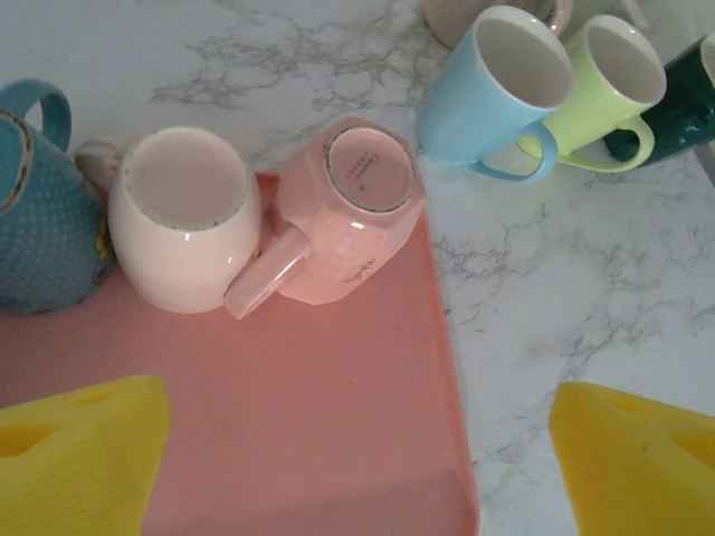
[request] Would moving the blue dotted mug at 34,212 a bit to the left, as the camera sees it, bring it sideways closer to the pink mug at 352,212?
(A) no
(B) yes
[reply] (A)
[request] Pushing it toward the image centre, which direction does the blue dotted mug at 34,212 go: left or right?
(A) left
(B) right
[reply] (B)
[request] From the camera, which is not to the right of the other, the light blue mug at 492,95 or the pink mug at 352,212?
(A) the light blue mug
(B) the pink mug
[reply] (B)
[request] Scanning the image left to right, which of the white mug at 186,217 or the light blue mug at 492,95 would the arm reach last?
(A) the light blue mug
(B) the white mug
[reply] (A)
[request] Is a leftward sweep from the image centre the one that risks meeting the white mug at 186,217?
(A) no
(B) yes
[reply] (B)
